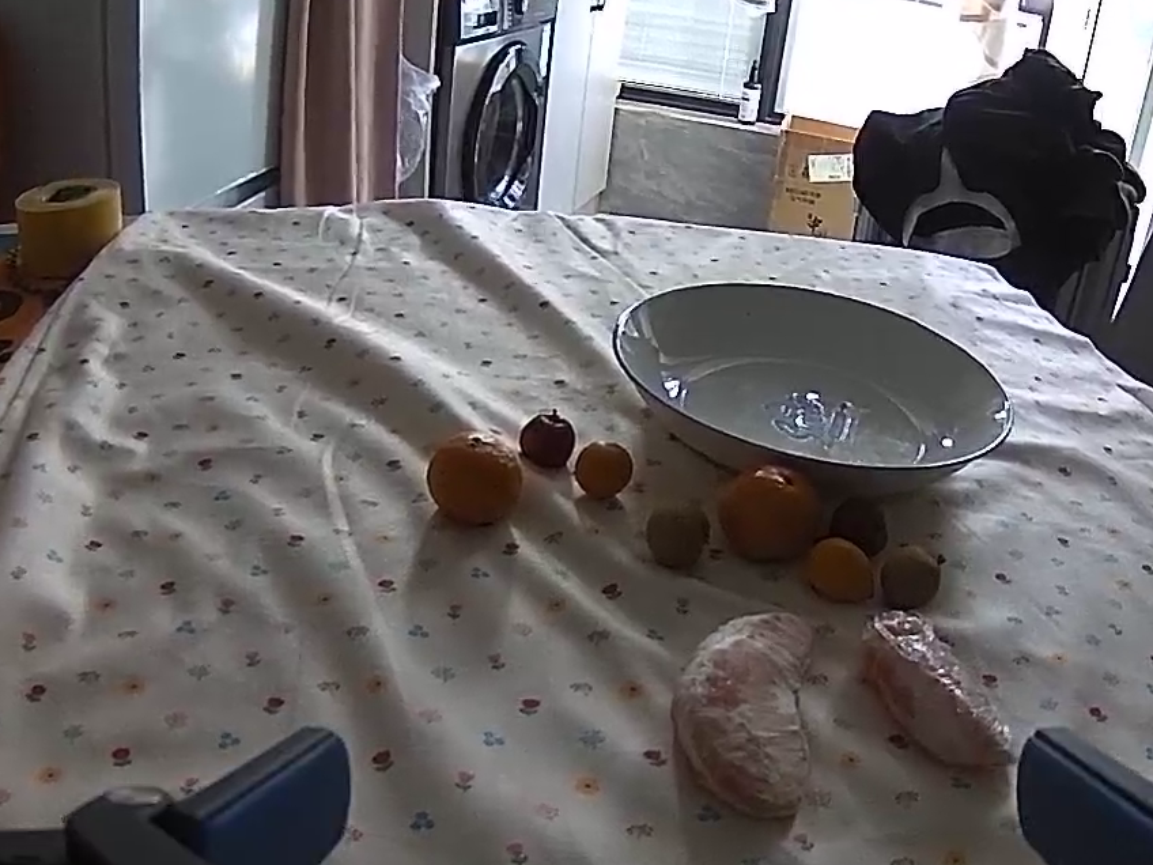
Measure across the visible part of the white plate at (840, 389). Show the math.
Actual span ≈ 20.4 cm
Edge pixels: (613, 347), (1009, 426)
Span in pixels = √((1009 − 613)² + (426 − 347)²) = 404 px
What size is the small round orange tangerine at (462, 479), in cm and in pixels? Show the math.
Actual span ≈ 3.9 cm
Edge pixels: (427, 479), (521, 479)
Span in pixels = 521 − 427 = 94 px
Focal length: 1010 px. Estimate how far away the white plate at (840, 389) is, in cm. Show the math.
Depth = focal length × actual span ÷ span in pixels = 1010 × 20.4 ÷ 404 = 51.0 cm
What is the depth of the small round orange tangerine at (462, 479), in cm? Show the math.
Depth = focal length × actual span ÷ span in pixels = 1010 × 3.9 ÷ 94 = 41.9 cm
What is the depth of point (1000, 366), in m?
0.640
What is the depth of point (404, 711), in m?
0.318
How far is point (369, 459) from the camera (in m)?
0.445
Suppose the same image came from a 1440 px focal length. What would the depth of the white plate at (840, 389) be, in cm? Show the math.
Depth = focal length × actual span ÷ span in pixels = 1440 × 20.4 ÷ 404 = 72.7 cm
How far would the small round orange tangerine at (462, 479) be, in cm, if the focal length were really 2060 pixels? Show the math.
Depth = focal length × actual span ÷ span in pixels = 2060 × 3.9 ÷ 94 = 85.5 cm
